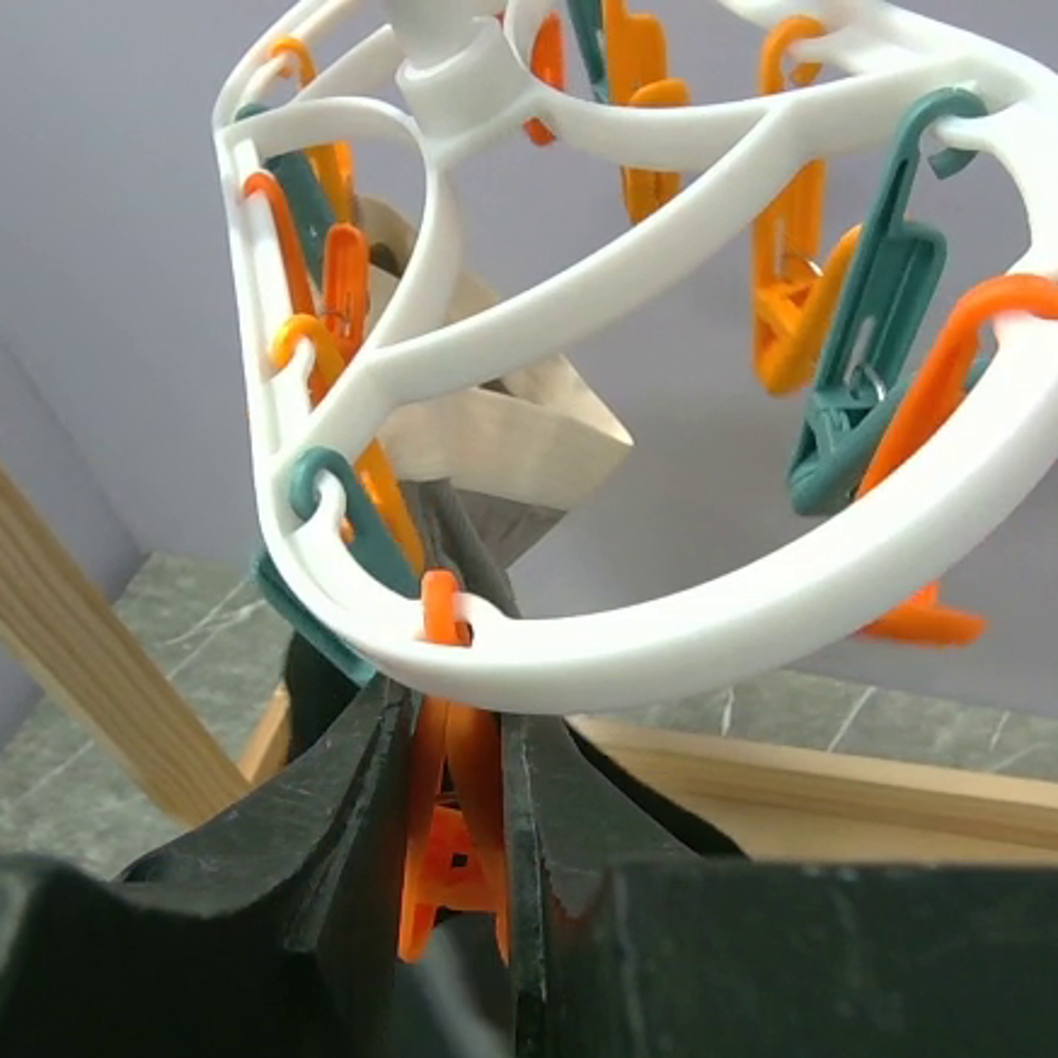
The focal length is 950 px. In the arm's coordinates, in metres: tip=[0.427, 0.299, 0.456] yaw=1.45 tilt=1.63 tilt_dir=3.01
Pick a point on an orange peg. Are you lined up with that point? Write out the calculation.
Orange peg: at (453, 848)
Where the gripper would land if it went straight down: (457, 694)
Gap right in the image ~ -0.002 m
Gap up in the image ~ -0.021 m
Image right, in the arm's axes = (cos(yaw), sin(yaw)) = (cos(1.45), sin(1.45)) = (0.121, 0.993)
Image up, in the arm's axes = (-sin(yaw), cos(yaw)) = (-0.993, 0.121)
Move = gap right * image right + gap up * image up = -0.002 * (0.121, 0.993) + (-0.021) * (-0.993, 0.121) = (0.021, -0.005) m
Goal = tip + move = (0.427, 0.299) + (0.021, -0.005) = (0.448, 0.294) m
Length of the move = sqrt(0.021**2 + (-0.005)**2) = 0.022 m
Lined up (within 0.02 m)? 0.022 >= 0.02, so no
